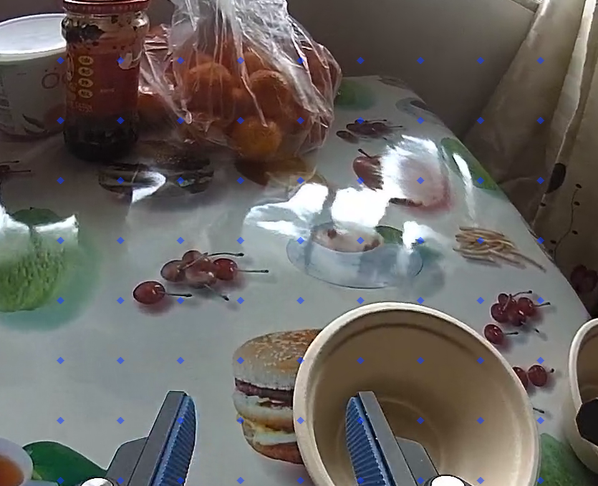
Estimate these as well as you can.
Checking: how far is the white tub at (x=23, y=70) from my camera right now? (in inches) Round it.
Around 11 inches.

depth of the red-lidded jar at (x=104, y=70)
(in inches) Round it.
Around 11 inches.

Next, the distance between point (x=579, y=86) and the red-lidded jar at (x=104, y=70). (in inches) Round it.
Around 20 inches.

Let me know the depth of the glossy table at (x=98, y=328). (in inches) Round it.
Around 9 inches.

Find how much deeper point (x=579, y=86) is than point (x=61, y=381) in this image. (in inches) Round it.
Around 10 inches.

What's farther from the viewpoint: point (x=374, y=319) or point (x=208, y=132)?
Point (x=208, y=132).

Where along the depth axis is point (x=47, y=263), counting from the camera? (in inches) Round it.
Around 10 inches.

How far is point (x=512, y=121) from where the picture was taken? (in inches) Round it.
Around 26 inches.

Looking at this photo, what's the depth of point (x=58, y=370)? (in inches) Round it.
Around 8 inches.

